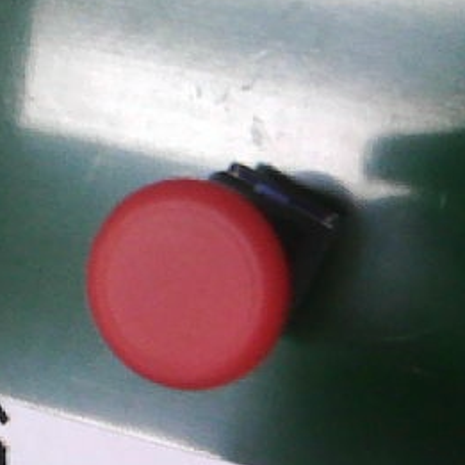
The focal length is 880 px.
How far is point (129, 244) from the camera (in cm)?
16.5
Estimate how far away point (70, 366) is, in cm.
24.3
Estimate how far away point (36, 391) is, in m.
0.245
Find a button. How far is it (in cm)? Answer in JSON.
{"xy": [186, 278], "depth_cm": 16.3}
